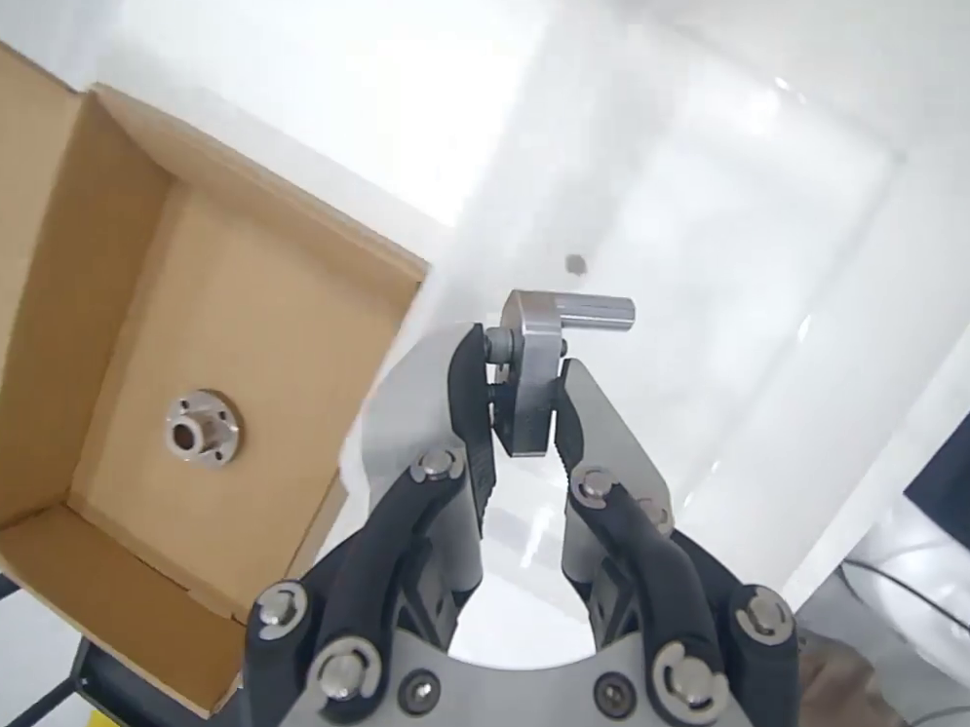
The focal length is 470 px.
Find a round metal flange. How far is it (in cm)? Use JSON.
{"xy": [204, 428], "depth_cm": 31.1}
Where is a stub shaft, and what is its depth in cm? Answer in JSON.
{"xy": [552, 331], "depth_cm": 12.6}
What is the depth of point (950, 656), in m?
0.506
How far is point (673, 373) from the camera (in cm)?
27.2
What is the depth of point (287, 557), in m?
0.334
